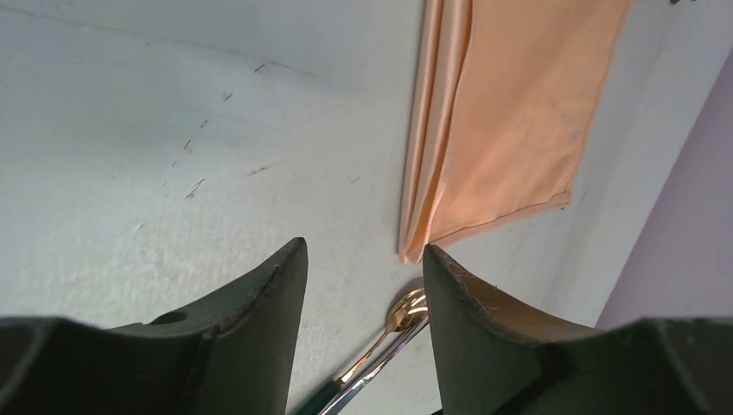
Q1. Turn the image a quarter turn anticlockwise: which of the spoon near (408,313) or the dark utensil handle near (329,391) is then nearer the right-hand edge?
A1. the dark utensil handle

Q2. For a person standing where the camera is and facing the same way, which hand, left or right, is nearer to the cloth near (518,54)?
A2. right

